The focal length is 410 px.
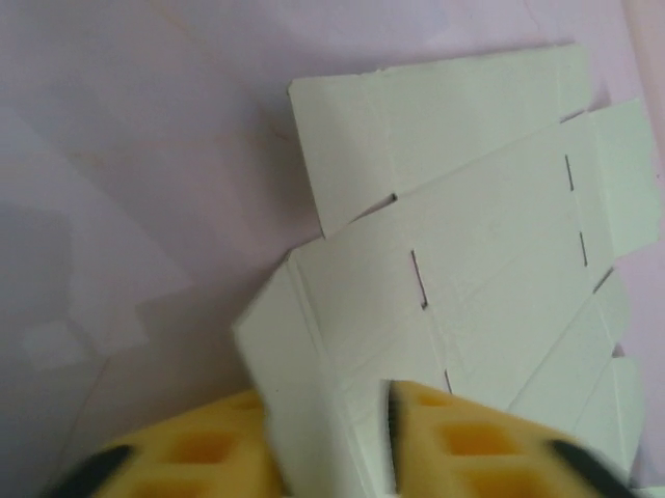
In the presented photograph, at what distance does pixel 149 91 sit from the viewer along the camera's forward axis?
81 millimetres

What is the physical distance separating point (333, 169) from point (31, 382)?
7.7 centimetres

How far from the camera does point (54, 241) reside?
0.069m

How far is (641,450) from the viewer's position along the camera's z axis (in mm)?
278

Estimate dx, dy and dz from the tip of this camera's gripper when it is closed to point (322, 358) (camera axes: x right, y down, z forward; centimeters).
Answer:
(-0.4, -0.8, 0.7)

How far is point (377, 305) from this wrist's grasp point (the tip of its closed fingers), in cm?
3.0

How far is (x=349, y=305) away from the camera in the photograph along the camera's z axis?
0.353ft

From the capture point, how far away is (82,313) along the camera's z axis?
0.235 ft

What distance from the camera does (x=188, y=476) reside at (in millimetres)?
59

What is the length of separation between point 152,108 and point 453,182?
3.91 inches

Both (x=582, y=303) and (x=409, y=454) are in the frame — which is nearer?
(x=409, y=454)

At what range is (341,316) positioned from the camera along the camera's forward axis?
105mm

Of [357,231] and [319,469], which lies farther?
[357,231]

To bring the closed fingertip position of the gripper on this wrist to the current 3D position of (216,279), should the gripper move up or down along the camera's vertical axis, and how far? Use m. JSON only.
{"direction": "up", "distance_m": 0.028}

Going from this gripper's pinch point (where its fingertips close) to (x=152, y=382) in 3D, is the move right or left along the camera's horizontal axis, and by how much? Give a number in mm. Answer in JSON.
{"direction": "left", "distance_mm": 36}

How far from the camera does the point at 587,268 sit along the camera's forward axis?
22.1 cm

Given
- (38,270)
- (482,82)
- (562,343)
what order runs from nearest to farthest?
(38,270) < (482,82) < (562,343)

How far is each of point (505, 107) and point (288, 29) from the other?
10.4 centimetres

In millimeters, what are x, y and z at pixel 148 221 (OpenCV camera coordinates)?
(-36, -5, 79)

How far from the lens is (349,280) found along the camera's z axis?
10.8 cm

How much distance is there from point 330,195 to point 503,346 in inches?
4.13

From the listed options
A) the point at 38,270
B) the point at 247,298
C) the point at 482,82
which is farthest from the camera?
the point at 482,82

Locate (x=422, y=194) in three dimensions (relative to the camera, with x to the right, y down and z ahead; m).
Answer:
(0.028, -0.017, 0.131)

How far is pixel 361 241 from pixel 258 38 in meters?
0.056

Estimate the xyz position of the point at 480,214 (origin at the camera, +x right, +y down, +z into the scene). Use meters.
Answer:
(0.055, -0.013, 0.153)

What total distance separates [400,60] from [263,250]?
0.259ft

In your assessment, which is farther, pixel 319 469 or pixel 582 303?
pixel 582 303
